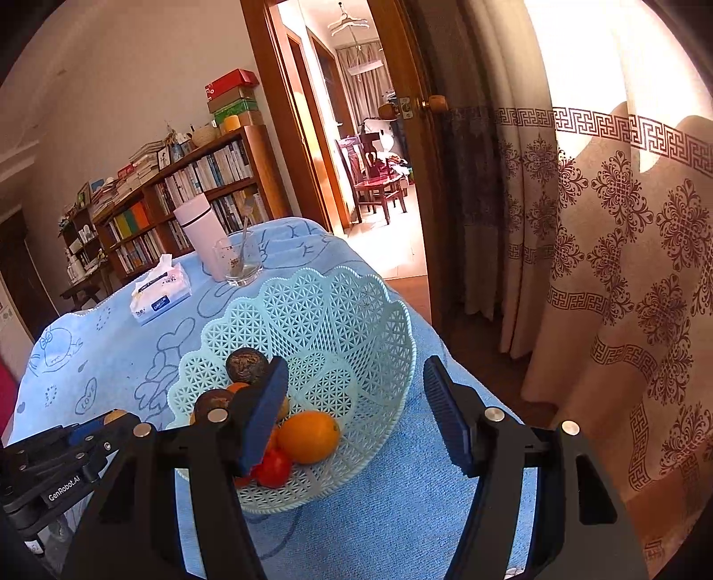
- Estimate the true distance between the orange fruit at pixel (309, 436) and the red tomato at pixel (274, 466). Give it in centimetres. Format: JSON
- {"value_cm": 3.0}
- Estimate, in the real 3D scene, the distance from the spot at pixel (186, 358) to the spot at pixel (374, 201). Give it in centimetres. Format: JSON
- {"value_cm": 286.9}
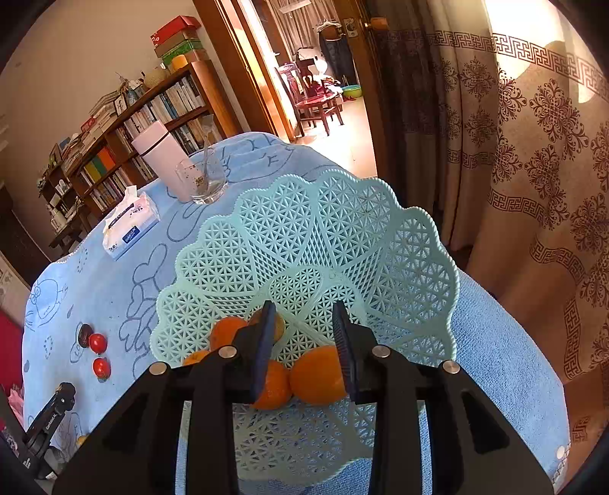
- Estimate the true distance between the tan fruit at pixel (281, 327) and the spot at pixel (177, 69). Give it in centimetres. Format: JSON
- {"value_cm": 128.9}
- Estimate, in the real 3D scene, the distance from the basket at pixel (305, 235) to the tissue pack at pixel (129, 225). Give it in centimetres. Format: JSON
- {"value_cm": 34.4}
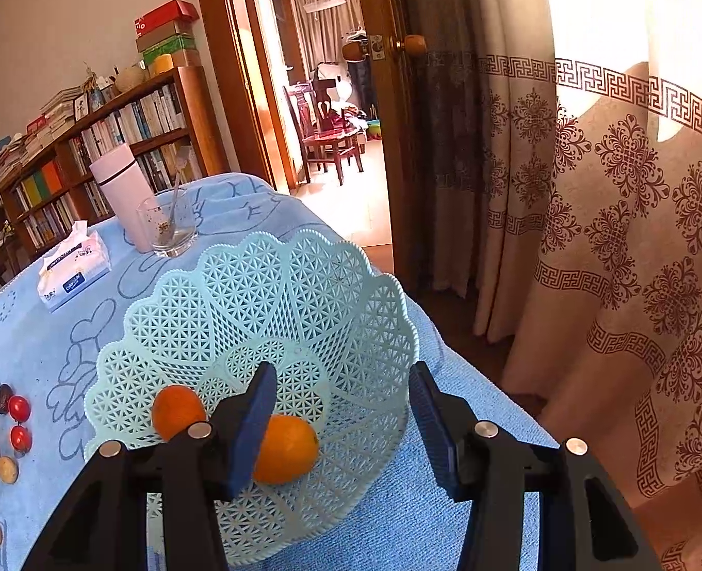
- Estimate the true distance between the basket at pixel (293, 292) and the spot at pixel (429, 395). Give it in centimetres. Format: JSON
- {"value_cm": 15.1}
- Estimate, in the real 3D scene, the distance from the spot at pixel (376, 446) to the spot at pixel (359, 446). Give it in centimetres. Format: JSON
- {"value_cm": 1.6}
